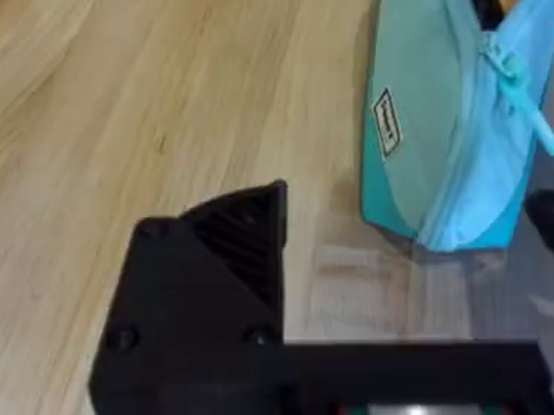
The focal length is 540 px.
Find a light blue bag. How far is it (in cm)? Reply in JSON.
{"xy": [455, 122], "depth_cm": 22.4}
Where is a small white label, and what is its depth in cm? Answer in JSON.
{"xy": [385, 117], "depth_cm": 27.5}
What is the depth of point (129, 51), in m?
0.348
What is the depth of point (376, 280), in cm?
27.1
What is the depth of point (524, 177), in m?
0.285
